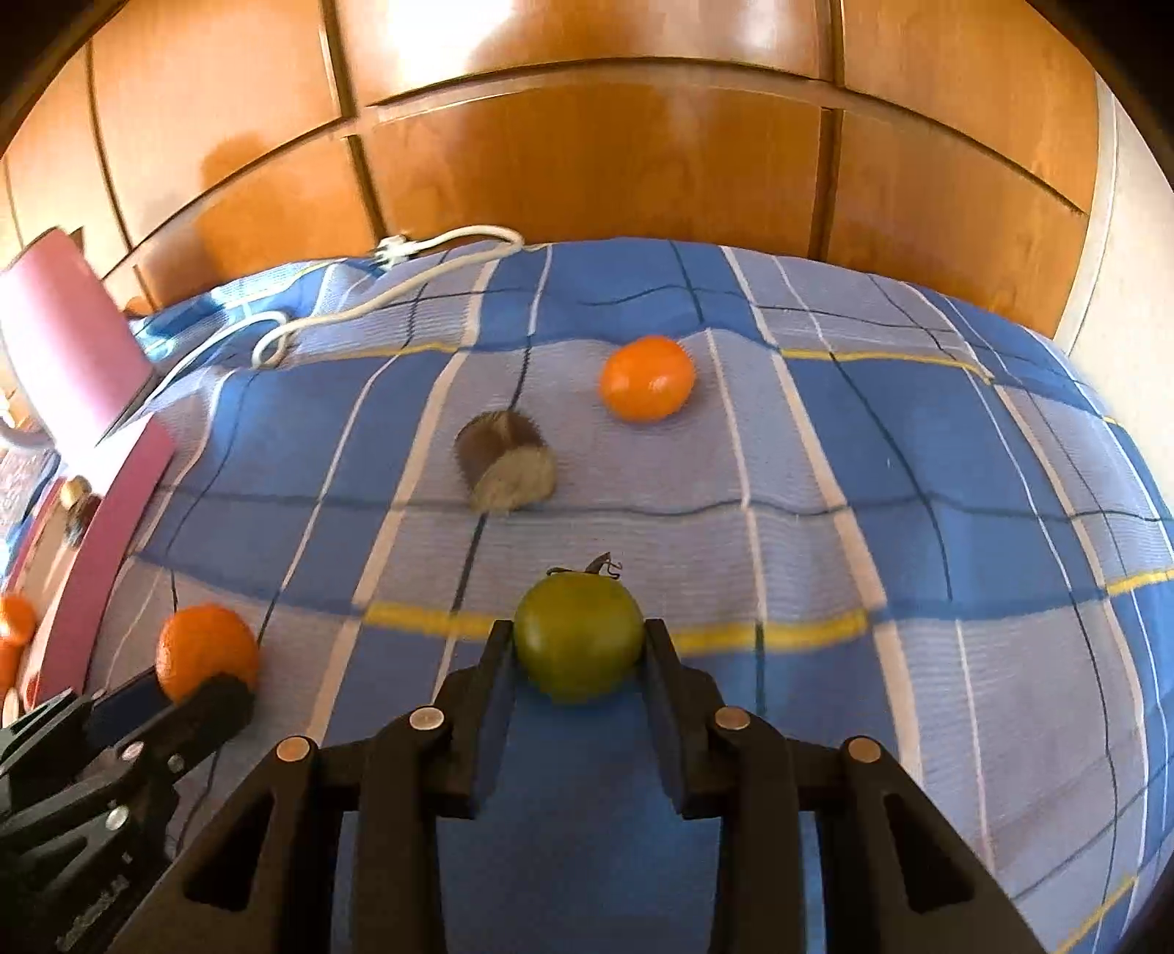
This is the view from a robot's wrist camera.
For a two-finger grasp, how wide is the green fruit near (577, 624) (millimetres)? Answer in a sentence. To fit around the green fruit near (577, 624), the fingers should spread 32 millimeters.
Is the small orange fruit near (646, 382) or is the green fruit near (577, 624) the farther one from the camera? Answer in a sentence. As for the small orange fruit near (646, 382) and the green fruit near (577, 624), the farther away is the small orange fruit.
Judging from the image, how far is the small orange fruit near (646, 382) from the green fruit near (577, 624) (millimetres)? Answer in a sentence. The small orange fruit near (646, 382) and the green fruit near (577, 624) sit about 105 millimeters from each other.
